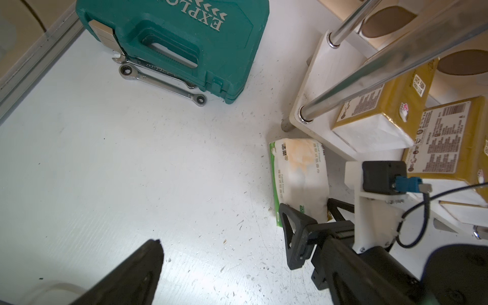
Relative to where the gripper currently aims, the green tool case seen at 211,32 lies 4.9 centimetres left and 12.3 centimetres up.
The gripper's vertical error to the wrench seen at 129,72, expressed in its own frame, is 7.1 centimetres up.
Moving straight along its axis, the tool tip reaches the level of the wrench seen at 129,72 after 23.8 centimetres.
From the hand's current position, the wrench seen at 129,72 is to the left.
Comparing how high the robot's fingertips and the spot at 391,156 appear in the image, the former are lower.
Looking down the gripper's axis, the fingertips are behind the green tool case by 25.0 centimetres.
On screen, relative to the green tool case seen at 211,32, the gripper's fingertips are lower.
